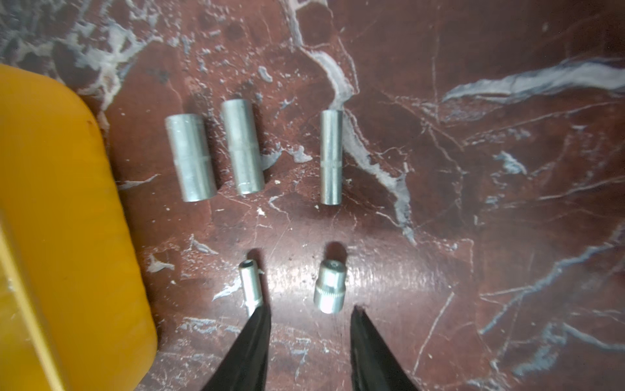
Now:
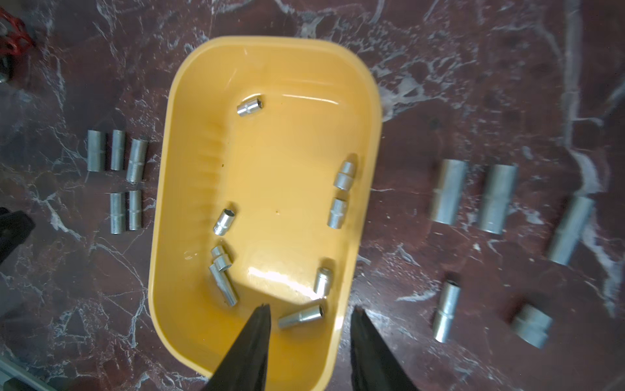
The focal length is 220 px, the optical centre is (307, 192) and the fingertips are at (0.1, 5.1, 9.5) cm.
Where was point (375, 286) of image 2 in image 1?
[189, 291]
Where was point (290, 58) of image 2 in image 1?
out of view
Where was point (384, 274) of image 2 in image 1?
[191, 275]
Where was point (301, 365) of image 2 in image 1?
out of view
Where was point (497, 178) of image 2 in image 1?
[229, 121]
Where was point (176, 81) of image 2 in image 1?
out of view
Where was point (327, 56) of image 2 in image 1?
out of view
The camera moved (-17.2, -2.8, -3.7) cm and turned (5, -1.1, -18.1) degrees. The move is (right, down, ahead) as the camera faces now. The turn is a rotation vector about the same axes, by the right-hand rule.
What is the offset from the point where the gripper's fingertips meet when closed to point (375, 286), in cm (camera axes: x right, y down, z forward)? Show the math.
Same point in image 1: (189, 291)
Lens distortion: small
Corrected for the turn = (189, 291) rotated by (-5, 1.1, 18.1) degrees = (162, 271)
Shift in x = 162 − 375 = -213 px
Pixels from centre = 162 − 307 = -145 px
Depth = (focal length × move right − pixels from centre × move ahead) / shift = (220 × (-17.2) − (-145) × (-3.7)) / (-213) = (-3784 − 536.5) / (-213) = -4320.5 / (-213) = 20.3 cm
Right of the camera ≈ 6.3 cm
Down from the camera ≈ 8.1 cm
From the fingertips = (right, down, depth) − fingertips = (6.3, 8.1, 20.3) − (0.1, 5.1, 9.5) = (6.2, 3.0, 10.8) cm
Between the fingers? no
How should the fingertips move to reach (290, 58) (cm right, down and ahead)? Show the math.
Same point in image 1: out of view, so can't triangulate
Estimated depth ≈ 16.0 cm
Right of the camera ≈ -1.2 cm
Down from the camera ≈ -9.1 cm
From the fingertips = (right, down, depth) − fingertips = (-1.2, -9.1, 16.0) − (0.1, 5.1, 9.5) = (-1.3, -14.2, 6.5) cm
Between the fingers? no
